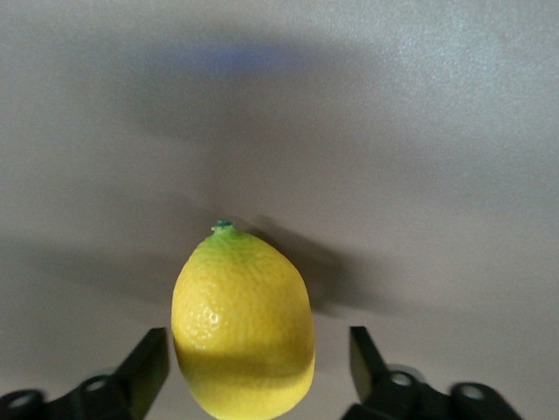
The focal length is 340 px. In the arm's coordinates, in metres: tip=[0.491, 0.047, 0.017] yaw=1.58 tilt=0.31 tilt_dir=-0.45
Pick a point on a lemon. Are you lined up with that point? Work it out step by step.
Lemon: at (243, 320)
Where the gripper would land: (259, 334)
Gap right in the image ≈ 0.001 m
Gap up in the image ≈ 0.036 m
Image right, in the arm's axes = (cos(yaw), sin(yaw)) = (cos(1.58), sin(1.58)) = (-0.009, 1.000)
Image up, in the arm's axes = (-sin(yaw), cos(yaw)) = (-1.000, -0.009)
Move = gap right × image right + gap up × image up = 0.001 × (-0.009, 1.000) + 0.036 × (-1.000, -0.009) = (-0.036, 0.001) m
Target = tip + move = (0.491, 0.047) + (-0.036, 0.001) = (0.455, 0.048) m
Distance to move = √((-0.036)² + 0.001²) = 0.036 m
Lined up (within 0.02 m)? 0.036 ≥ 0.02, so no
